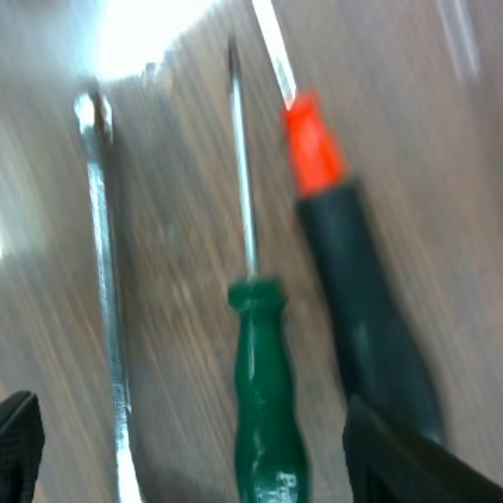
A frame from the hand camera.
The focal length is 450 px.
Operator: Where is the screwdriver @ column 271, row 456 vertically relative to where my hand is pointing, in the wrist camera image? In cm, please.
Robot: down: 2.1
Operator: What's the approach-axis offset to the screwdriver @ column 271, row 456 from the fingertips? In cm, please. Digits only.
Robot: 0.8
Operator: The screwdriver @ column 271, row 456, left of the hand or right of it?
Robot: right
